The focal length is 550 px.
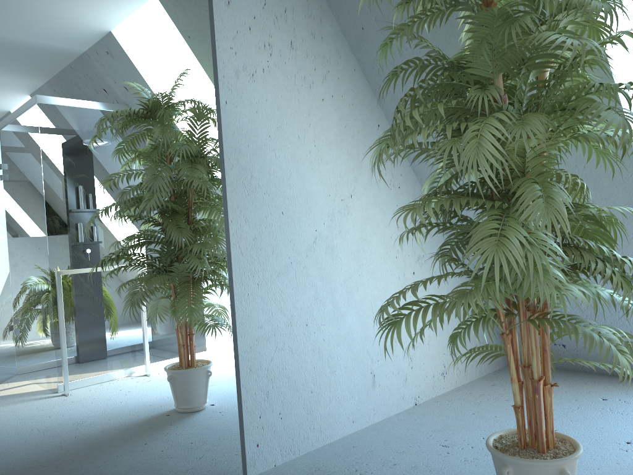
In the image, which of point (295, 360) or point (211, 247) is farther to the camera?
point (295, 360)

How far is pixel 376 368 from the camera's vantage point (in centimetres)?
281

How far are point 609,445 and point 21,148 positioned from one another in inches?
99.1

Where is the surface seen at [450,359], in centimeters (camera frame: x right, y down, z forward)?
(80, 73, 326)

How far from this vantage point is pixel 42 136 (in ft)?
5.83

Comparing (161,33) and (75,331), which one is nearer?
(75,331)

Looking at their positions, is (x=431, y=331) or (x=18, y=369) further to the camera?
(x=431, y=331)

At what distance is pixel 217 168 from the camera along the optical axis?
2.23m

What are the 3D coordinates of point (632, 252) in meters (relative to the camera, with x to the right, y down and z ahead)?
(1.54, 0.07, 2.66)

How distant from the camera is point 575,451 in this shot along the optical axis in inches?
65.7

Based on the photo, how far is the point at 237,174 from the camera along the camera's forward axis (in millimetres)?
2276

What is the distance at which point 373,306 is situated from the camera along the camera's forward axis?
2.81m

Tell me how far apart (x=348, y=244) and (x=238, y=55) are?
3.34 ft

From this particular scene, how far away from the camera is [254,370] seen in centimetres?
228

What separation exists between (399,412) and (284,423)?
31.4 inches

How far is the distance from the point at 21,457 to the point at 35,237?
0.68 meters

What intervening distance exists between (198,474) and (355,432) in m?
0.86

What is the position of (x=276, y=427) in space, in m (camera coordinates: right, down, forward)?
(-0.17, 0.81, 2.35)

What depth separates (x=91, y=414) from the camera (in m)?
1.84

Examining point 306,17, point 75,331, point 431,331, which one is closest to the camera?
point 75,331

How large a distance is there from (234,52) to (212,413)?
148 centimetres

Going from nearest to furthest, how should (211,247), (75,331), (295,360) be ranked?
1. (75,331)
2. (211,247)
3. (295,360)

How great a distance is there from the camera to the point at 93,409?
72.5 inches
